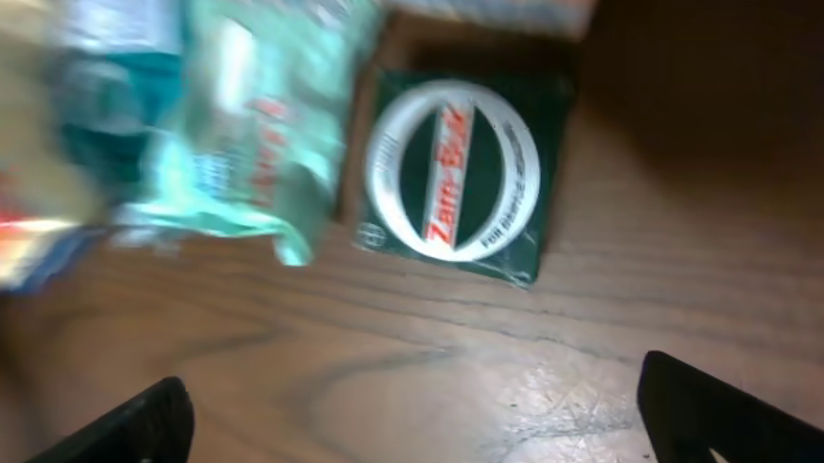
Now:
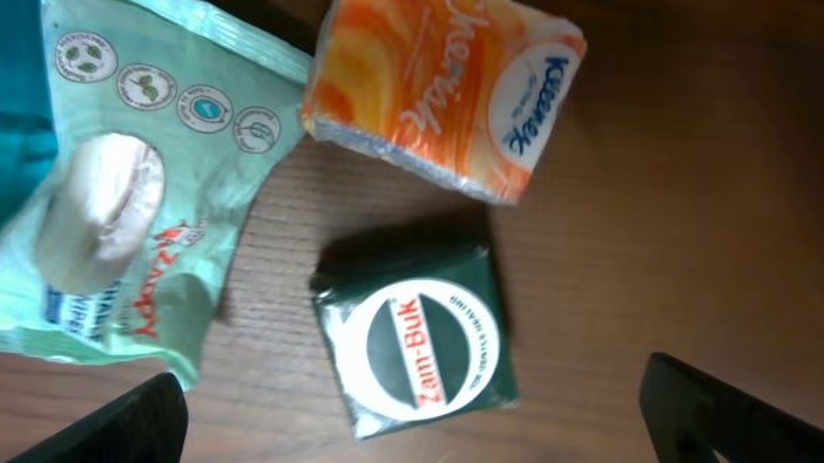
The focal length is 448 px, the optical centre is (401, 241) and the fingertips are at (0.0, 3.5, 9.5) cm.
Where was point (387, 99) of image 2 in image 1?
out of view
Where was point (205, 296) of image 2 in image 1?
[317, 187]
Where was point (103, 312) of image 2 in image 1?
[230, 177]
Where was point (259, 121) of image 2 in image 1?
out of view
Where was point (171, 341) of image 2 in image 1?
[283, 215]
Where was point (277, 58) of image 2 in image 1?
out of view
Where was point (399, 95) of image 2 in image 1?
out of view
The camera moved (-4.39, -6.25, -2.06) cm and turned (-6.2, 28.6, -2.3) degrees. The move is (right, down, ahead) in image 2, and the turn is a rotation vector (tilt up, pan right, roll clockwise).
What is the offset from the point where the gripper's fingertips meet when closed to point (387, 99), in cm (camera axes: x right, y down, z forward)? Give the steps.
In image 1: out of view, so can't triangulate
Depth ≈ 11.9 cm
Right of the camera = (x - centre x) × depth / focal length = (387 - 401) × 11.9 / 448 = -0.4 cm
Down from the camera = (y - centre y) × depth / focal length = (99 - 241) × 11.9 / 448 = -3.8 cm
From the fingertips = (right, down, depth) - fingertips = (-0.4, -3.8, 11.9) - (0.0, 3.5, 9.5) = (-0.4, -7.3, 2.4) cm
Between the fingers? no
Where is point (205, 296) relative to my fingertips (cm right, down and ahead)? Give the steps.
In image 1: (317, 187)
Lens distortion: small
Without the rotation = (317, 187) rotated by (6.2, -28.6, 2.3) degrees = (34, 104)
Disparity in y = 104 - 296 = -192 px
Pixels from centre = 104 - 241 = -137 px
Depth = (focal length × move down - pixels from centre × move ahead) / disparity = (448 × (-6.25) - (-137) × (-2.06)) / (-192) = (-2800 - 282.22) / (-192) = -3082.22 / (-192) = 16.1 cm
Right of the camera = (x - centre x) × depth / focal length = (205 - 401) × 16.1 / 448 = -7.0 cm
Down from the camera = (y - centre y) × depth / focal length = (296 - 241) × 16.1 / 448 = 2.0 cm
From the fingertips = (right, down, depth) - fingertips = (-7.0, 2.0, 16.1) - (0.0, 3.5, 9.5) = (-7.0, -1.5, 6.6) cm
Between the fingers? no
